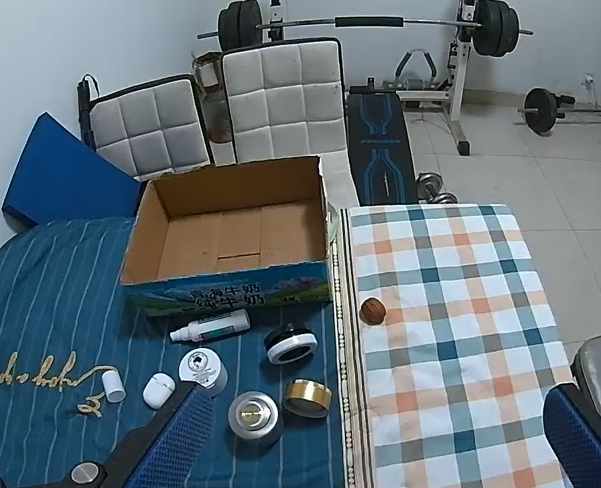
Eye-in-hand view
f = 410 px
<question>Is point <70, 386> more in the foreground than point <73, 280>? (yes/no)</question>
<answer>Yes</answer>
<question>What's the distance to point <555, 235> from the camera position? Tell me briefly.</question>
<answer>Close to 154.3 centimetres.</answer>
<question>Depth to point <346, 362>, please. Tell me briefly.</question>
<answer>It's 56.2 centimetres away.</answer>
